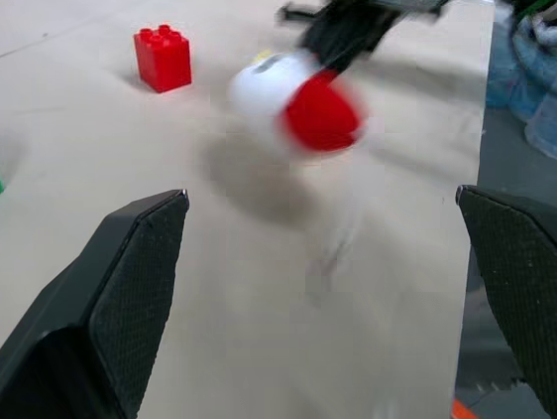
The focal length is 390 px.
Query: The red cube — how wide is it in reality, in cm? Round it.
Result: 4 cm
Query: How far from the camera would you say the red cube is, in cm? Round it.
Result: 29 cm
